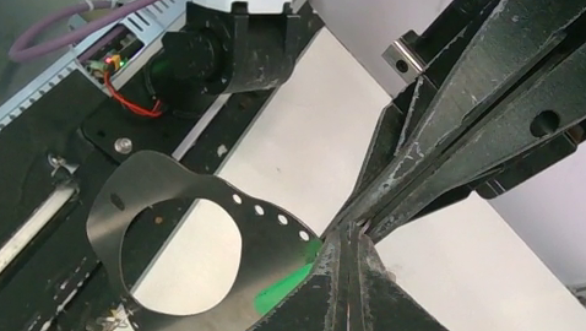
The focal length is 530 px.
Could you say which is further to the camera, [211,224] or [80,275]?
[211,224]

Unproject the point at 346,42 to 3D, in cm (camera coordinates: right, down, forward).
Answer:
(8.0, -18.2, 78.4)

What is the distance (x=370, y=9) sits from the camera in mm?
729

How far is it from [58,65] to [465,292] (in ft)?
1.788

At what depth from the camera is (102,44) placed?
0.504 metres

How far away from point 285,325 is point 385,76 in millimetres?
741

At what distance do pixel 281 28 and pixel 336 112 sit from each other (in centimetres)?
24.7

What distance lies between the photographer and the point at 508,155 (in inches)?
6.44

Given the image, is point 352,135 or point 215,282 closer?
point 215,282

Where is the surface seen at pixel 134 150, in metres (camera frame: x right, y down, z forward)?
(-0.136, -0.013, 0.477)

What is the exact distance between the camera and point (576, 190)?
2.594 feet

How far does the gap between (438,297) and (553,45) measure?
551 millimetres

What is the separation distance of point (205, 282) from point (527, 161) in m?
0.345

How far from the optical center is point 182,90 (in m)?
0.476

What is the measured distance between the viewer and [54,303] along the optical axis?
40.1 cm

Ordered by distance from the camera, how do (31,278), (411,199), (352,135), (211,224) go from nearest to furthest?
(411,199)
(31,278)
(211,224)
(352,135)

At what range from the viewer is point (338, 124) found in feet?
2.153

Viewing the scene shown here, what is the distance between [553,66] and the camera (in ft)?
0.511

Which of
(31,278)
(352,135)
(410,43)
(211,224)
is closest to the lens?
(410,43)

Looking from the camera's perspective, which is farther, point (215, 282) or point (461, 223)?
point (461, 223)

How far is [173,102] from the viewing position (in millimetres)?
494

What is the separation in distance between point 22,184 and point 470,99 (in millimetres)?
361

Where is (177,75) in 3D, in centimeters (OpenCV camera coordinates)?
(-9.3, -7.3, 44.7)
